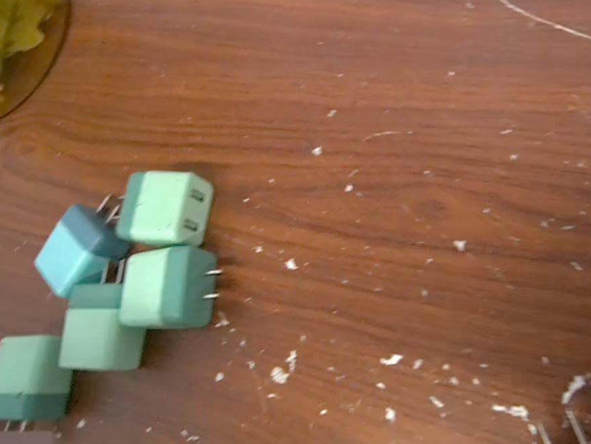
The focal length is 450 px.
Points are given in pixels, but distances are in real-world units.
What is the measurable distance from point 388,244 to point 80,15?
40.7 cm

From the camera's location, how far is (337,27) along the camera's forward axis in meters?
0.33

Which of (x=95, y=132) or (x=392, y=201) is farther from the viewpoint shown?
(x=95, y=132)

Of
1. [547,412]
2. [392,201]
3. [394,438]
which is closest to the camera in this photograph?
[547,412]

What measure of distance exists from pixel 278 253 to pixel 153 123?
169 mm

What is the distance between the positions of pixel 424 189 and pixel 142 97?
0.26 metres

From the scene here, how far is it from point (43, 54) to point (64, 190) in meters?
0.14

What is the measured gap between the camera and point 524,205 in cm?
22.1

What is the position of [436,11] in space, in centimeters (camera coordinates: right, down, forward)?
(9.5, -13.0, 28.9)

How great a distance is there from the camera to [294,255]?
0.928ft

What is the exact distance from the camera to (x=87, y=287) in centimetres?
32.3

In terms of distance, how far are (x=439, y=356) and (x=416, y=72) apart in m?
0.17

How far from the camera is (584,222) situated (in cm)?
20.3

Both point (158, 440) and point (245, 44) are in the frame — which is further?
point (245, 44)

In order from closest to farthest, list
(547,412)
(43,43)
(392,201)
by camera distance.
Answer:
(547,412)
(392,201)
(43,43)

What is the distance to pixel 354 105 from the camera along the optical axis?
0.977 ft

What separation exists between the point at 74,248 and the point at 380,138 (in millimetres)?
218

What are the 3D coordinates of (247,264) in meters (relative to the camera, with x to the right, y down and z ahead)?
(-0.027, 0.025, 0.298)

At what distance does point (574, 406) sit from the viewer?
0.18 meters

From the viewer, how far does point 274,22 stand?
0.36 m

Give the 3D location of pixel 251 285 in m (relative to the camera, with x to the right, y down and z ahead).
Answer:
(-0.024, 0.037, 0.291)

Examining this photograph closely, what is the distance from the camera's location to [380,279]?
0.817 feet

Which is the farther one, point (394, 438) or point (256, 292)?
point (256, 292)
